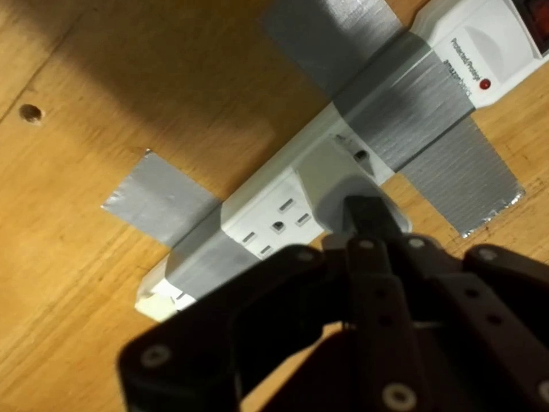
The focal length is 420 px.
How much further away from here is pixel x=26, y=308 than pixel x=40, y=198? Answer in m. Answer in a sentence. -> It's 0.044 meters farther away.
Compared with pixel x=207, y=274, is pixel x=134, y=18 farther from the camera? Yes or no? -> No.
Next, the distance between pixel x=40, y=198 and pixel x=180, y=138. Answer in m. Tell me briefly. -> roughly 0.086 meters
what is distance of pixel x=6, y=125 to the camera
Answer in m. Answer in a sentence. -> Pixel x=6, y=125 sits about 0.213 meters away.
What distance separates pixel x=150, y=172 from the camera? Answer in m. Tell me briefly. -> 0.231 meters from the camera.
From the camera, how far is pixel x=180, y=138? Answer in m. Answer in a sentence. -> It's 0.221 meters away.
